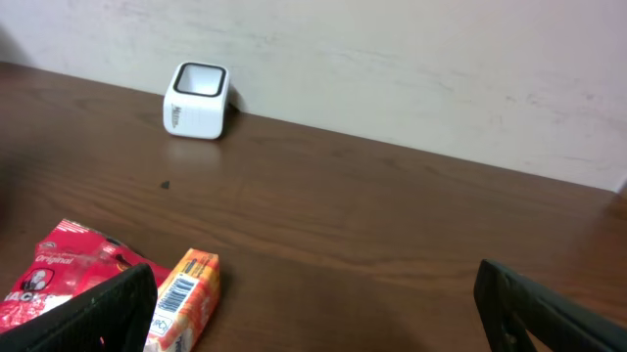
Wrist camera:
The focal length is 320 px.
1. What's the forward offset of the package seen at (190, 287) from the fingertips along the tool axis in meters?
0.090
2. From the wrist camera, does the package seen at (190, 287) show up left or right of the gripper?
left
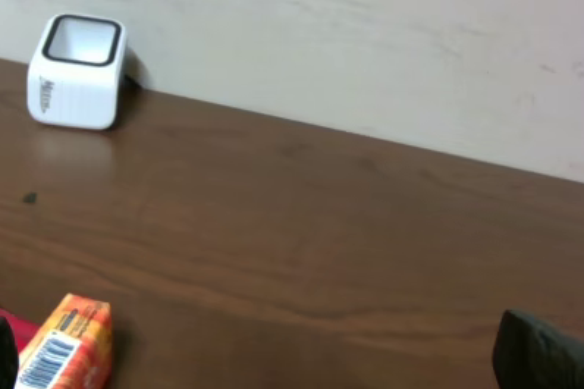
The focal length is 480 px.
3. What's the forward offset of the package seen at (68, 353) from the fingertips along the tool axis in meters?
0.090
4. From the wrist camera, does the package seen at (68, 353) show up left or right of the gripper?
left
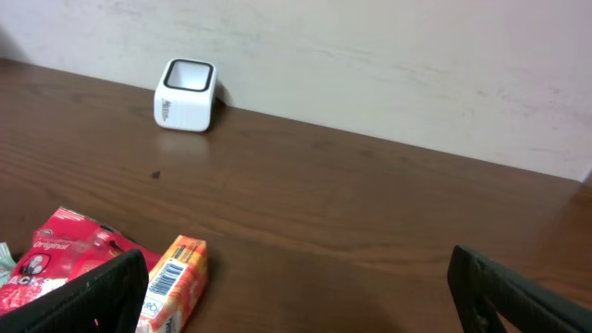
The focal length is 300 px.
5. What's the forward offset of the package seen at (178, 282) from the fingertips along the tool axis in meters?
0.083
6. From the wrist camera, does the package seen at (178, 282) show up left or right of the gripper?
left
